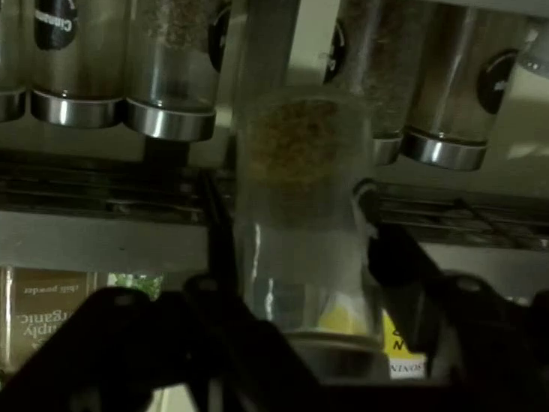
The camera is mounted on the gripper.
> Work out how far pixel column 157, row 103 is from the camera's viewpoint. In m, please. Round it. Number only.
0.24
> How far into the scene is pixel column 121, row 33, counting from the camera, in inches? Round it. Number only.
9
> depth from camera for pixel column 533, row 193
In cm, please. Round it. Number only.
36
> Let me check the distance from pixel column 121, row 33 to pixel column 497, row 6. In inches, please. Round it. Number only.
6
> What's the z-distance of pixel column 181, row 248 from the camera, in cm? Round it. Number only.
23
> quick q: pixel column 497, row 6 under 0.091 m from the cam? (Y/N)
N
